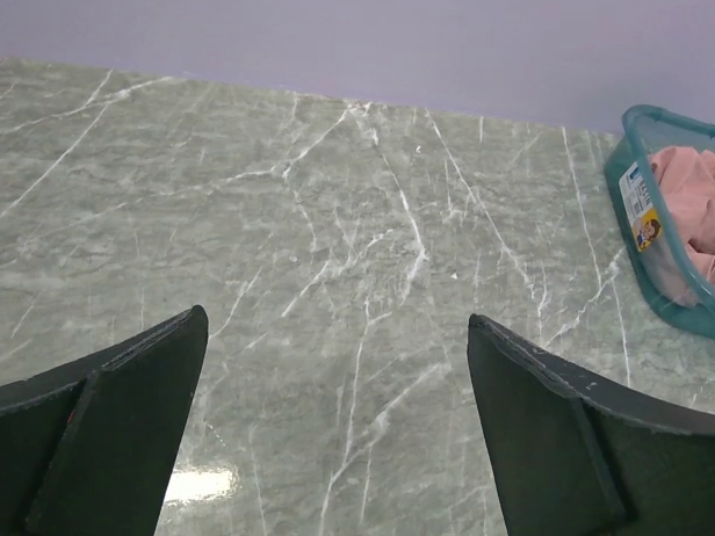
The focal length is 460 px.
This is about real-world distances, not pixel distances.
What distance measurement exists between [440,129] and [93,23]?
448 millimetres

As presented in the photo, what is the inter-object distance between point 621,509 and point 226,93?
0.606 metres

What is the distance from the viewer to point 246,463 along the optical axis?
13.75 inches

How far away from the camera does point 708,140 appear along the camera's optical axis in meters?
0.690

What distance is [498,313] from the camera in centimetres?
49.0

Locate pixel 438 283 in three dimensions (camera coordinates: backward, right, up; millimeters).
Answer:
(-491, 87, -17)

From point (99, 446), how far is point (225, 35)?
0.565m

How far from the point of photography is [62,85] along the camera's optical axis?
0.513 metres

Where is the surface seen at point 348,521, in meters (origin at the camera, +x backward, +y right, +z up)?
(-0.345, -0.007, -0.194)

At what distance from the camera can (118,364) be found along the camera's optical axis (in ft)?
0.314

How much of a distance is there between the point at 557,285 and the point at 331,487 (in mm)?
348

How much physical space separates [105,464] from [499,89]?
69.4 centimetres

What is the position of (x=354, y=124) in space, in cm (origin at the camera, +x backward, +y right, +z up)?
(-60.4, -0.4, 19.1)

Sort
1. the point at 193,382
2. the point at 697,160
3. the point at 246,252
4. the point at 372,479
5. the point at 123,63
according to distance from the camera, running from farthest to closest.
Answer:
the point at 697,160 > the point at 123,63 > the point at 246,252 > the point at 372,479 > the point at 193,382

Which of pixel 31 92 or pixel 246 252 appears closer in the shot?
pixel 246 252

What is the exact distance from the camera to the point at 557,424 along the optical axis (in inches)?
3.30

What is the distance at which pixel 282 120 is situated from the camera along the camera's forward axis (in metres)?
0.574

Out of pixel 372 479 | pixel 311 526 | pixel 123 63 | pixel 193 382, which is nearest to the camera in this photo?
pixel 193 382

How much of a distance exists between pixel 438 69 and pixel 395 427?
0.474 m

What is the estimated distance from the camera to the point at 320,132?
57.9cm

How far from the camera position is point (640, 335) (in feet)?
1.720

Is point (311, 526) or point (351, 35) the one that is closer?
point (311, 526)
